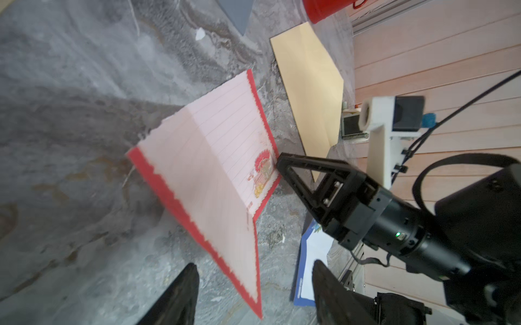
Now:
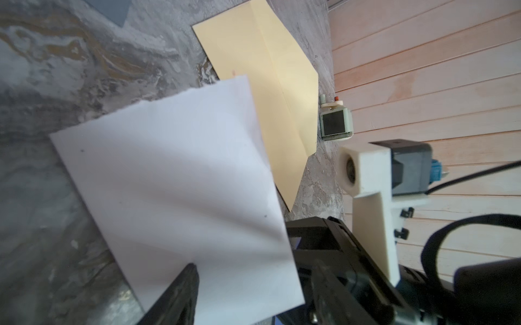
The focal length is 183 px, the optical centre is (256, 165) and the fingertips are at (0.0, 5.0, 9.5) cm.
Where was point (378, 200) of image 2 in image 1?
[382, 131]
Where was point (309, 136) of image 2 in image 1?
[332, 129]
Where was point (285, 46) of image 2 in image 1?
[320, 58]
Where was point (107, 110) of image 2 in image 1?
[235, 76]
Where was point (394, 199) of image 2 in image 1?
[393, 131]
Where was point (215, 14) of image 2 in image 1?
[280, 32]
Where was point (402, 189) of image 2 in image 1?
[400, 125]
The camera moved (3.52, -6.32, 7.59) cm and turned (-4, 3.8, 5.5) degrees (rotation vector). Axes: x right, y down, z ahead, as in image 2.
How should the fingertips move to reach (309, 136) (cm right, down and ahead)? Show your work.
Match in image 1: (332, 129)
Lens distortion: small
Without the rotation = (332, 129) rotated by (4, -3.8, -5.5) degrees = (315, 110)
Shift in y = 110 − 136 = -26 px
Pixels from centre = 110 − 165 = -55 px
Depth = (focal length × move down − pixels from centre × move ahead) ÷ shift = (183 × (-6.32) − (-55) × 7.59) ÷ (-26) = (-1156.56 − (-417.45)) ÷ (-26) = -739.11 ÷ (-26) = 28.4 cm
Right of the camera = (x − centre x) × depth ÷ focal length = (309 − 256) × 28.4 ÷ 183 = 8.2 cm
Down from the camera = (y − centre y) × depth ÷ focal length = (136 − 165) × 28.4 ÷ 183 = -4.5 cm
From the fingertips = (right, down, depth) − fingertips = (8.2, -4.5, 28.4) − (0.0, 5.0, 9.5) = (8.2, -9.5, 18.9) cm
Between the fingers? no
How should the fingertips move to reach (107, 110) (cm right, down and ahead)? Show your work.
Match in image 1: (235, 76)
Lens distortion: small
Without the rotation = (235, 76) rotated by (4, -3.8, -5.5) degrees = (212, 62)
Shift in x = 212 − 107 = 105 px
Pixels from centre = 212 − 256 = -44 px
Depth = (focal length × move right − pixels from centre × move ahead) ÷ shift = (183 × 3.52 − (-44) × 7.59) ÷ 105 = (644.16 − (-333.96)) ÷ 105 = 978.12 ÷ 105 = 9.3 cm
Right of the camera = (x − centre x) × depth ÷ focal length = (107 − 256) × 9.3 ÷ 183 = -7.6 cm
Down from the camera = (y − centre y) × depth ÷ focal length = (110 − 165) × 9.3 ÷ 183 = -2.8 cm
From the fingertips = (right, down, depth) − fingertips = (-7.6, -2.8, 9.3) − (0.0, 5.0, 9.5) = (-7.6, -7.8, -0.2) cm
Between the fingers? no
